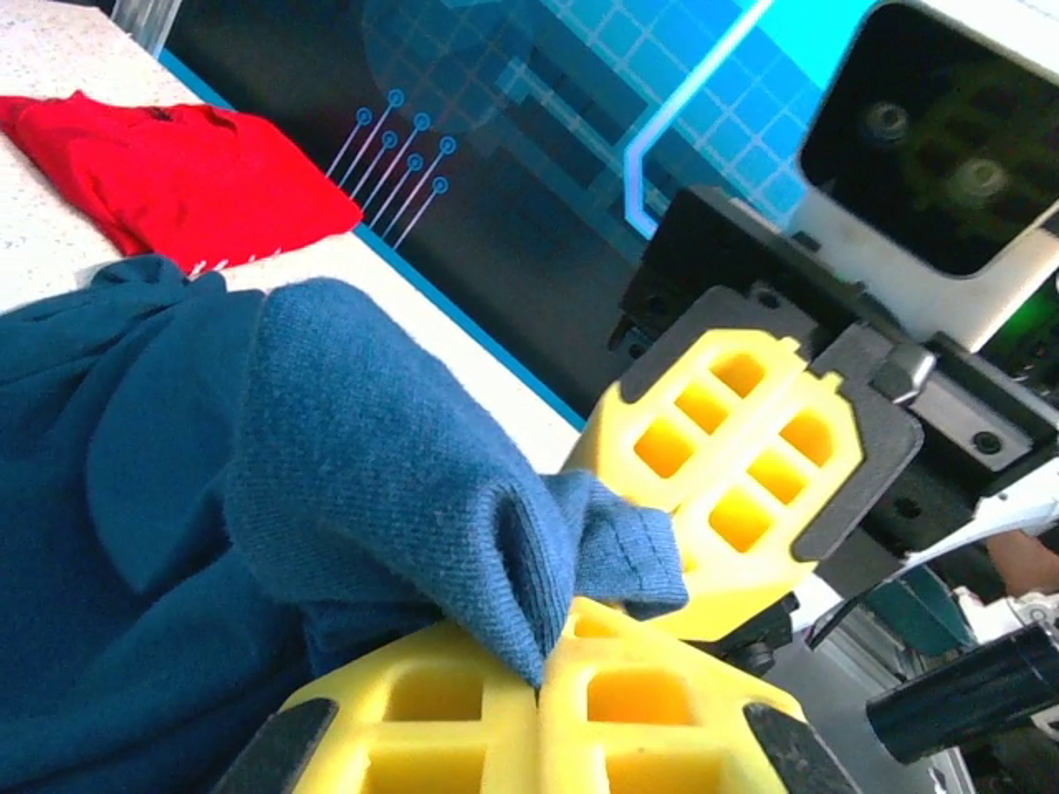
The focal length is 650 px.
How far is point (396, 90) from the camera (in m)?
0.677
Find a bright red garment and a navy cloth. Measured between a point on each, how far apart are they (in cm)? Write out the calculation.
Bright red garment: at (201, 186), depth ~ 52.3 cm
Navy cloth: at (252, 488), depth ~ 7.2 cm
Difference in the image plane ~ 30.0 cm
Depth difference = 52.3 - 7.2 = 45.1 cm
Straight-line distance = sqrt(difference in the image plane**2 + depth difference**2) = sqrt(30.0**2 + 45.1**2) = 54.2 cm
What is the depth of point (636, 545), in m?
0.096
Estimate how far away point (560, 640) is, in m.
0.074
